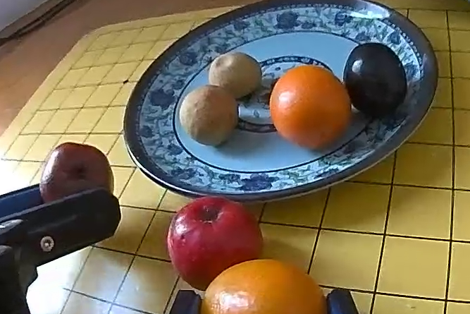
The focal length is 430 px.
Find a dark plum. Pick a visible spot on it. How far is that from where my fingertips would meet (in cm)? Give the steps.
Where the fingertips would meet: at (270, 309), depth ≈ 12.9 cm
Dark plum: at (375, 76), depth ≈ 15.7 cm
Ahead = object depth − fingertip depth = 15.7 − 12.9 = 2.8 cm
Right of the fingertips ≈ 4.0 cm
Down from the fingertips ≈ -7.9 cm
Total distance = √(ahead² + right² + down²) = √(2.8² + 4.0² + (-7.9)²) = 9.3 cm
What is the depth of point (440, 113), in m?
0.175
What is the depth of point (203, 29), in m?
0.239
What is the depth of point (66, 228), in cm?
13.1
